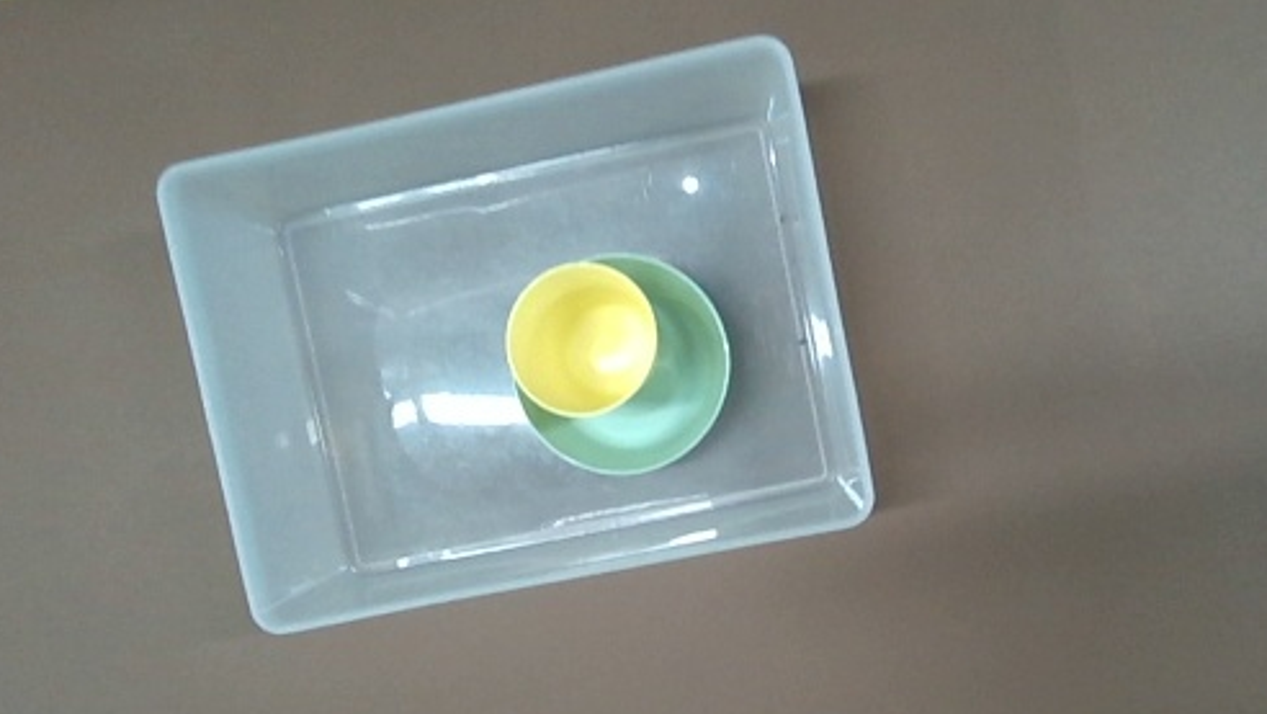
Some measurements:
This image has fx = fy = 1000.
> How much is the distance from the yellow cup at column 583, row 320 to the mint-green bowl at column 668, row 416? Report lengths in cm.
About 7.0cm.
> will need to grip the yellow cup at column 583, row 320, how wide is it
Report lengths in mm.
I'd say 75mm.
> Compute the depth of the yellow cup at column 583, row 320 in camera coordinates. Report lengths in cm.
Somewhere near 51.7cm.
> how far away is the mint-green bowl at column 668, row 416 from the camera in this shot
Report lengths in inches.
Around 21.4in.
